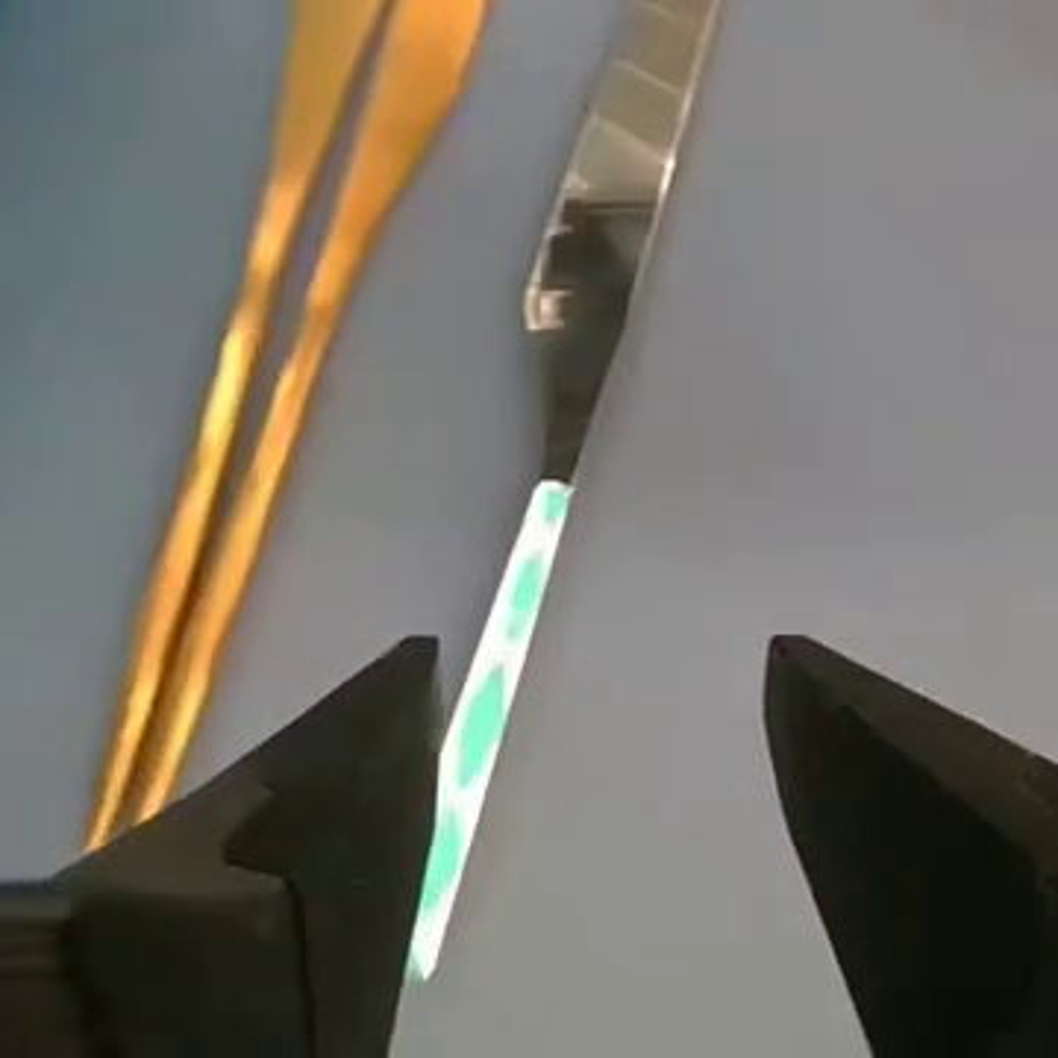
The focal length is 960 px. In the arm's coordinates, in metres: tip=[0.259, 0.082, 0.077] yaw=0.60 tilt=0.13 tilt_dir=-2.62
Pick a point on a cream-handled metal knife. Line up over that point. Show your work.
Cream-handled metal knife: pixel (603, 221)
Where the gripper would land: (643, 453)
Gap right in the image: about -0.010 m
Gap up in the image: about 0.046 m
Image right, in the arm's axes = (cos(yaw), sin(yaw)) = (cos(0.60), sin(0.60)) = (0.825, 0.565)
Image up, in the arm's axes = (-sin(yaw), cos(yaw)) = (-0.565, 0.825)
Move = gap right * image right + gap up * image up = -0.010 * (0.825, 0.565) + 0.046 * (-0.565, 0.825) = (-0.034, 0.032) m
Goal = tip + move = (0.259, 0.082) + (-0.034, 0.032) = (0.225, 0.114) m
Length of the move = sqrt((-0.034)^2 + 0.032^2) = 0.047 m
Lined up before the move (within 0.02 m)? 0.047 >= 0.02, so no
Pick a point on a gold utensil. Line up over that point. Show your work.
Gold utensil: pixel (301, 133)
Where the gripper would land: (643, 453)
Gap right in the image: about -0.067 m
Gap up in the image: about 0.062 m
Image right, in the arm's axes = (cos(yaw), sin(yaw)) = (cos(0.60), sin(0.60)) = (0.825, 0.565)
Image up, in the arm's axes = (-sin(yaw), cos(yaw)) = (-0.565, 0.825)
Move = gap right * image right + gap up * image up = -0.067 * (0.825, 0.565) + 0.062 * (-0.565, 0.825) = (-0.090, 0.013) m
Goal = tip + move = (0.259, 0.082) + (-0.090, 0.013) = (0.169, 0.095) m
Length of the move = sqrt((-0.090)^2 + 0.013^2) = 0.091 m
Lined up before the move (within 0.02 m)? 0.091 >= 0.02, so no
